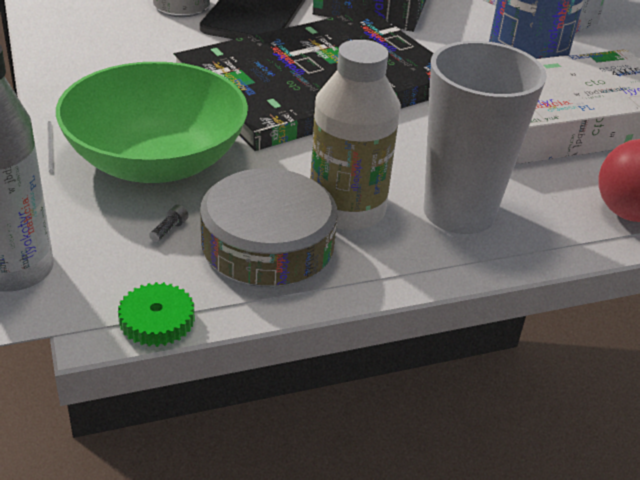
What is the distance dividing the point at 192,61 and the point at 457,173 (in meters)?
0.270

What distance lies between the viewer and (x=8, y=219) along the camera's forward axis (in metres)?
0.498

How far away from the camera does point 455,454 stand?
1.568m

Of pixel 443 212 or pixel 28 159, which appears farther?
pixel 443 212

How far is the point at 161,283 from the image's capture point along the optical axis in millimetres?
529

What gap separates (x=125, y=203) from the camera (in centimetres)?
60.3

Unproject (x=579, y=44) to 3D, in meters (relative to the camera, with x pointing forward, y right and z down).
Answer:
(0.839, 0.243, -0.183)

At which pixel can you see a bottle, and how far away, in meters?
[356, 135], 0.550 meters

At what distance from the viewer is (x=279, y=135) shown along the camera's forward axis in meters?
0.666

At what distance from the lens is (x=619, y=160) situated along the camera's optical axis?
598mm

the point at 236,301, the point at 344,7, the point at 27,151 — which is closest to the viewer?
the point at 27,151

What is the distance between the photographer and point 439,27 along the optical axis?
0.848 metres

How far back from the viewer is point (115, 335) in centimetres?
50.9

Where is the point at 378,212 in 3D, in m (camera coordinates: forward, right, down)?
(0.598, 0.039, -0.018)

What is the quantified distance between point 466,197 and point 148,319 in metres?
0.217

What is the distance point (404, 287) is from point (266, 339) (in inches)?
3.77

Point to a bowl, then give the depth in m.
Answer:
(152, 119), 0.672 m

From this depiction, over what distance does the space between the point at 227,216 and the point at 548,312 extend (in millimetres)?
1439
